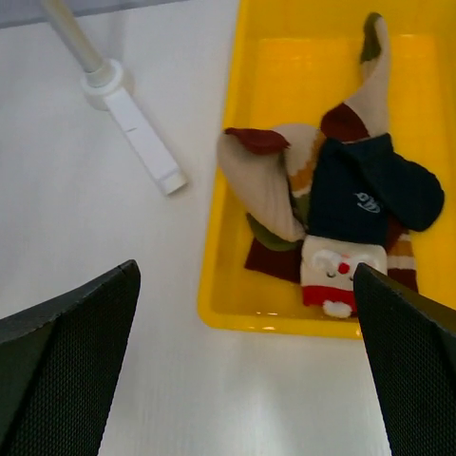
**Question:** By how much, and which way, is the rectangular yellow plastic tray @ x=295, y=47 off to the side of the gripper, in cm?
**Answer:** right 5.4 cm

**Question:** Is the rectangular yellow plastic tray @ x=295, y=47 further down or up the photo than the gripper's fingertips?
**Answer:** up

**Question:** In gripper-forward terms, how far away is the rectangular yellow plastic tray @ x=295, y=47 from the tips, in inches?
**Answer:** approximately 14.8 in

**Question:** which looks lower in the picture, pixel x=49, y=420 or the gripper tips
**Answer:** pixel x=49, y=420

